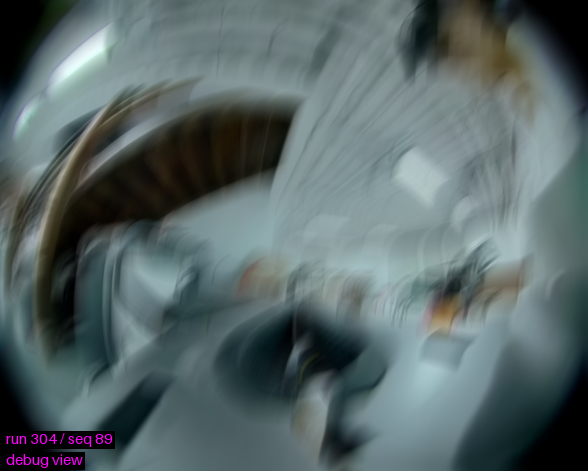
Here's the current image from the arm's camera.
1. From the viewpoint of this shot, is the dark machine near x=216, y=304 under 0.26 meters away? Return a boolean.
False
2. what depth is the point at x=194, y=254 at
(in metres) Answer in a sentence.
The point at x=194, y=254 sits about 1.28 meters away.
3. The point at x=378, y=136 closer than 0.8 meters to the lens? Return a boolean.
False
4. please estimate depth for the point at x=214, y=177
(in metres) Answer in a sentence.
The camera is 1.59 meters from the point at x=214, y=177.
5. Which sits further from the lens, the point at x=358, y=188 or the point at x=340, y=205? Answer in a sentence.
The point at x=340, y=205, it's more distant.
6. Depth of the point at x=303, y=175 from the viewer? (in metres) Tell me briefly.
Looks like 2.27 meters.
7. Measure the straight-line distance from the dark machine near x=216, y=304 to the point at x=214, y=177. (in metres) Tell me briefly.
Estimated: 1.69 meters.
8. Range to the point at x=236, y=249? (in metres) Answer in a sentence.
The camera is 1.83 meters from the point at x=236, y=249.
